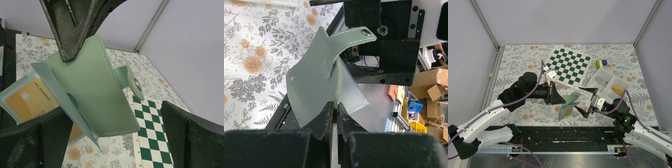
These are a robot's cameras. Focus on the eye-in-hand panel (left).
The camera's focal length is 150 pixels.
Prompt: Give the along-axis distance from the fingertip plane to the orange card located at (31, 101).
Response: 10 millimeters

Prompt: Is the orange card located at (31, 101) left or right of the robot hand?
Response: Left

